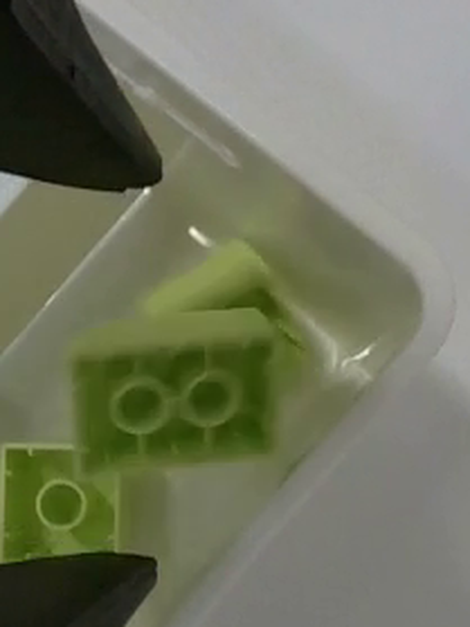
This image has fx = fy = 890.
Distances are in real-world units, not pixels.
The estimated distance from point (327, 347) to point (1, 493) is 9.7 cm.
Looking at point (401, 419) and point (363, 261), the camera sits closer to point (363, 261).
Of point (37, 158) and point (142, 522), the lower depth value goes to point (37, 158).
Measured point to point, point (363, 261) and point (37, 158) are 7.2 cm apart.
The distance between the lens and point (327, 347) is 24.9 cm.
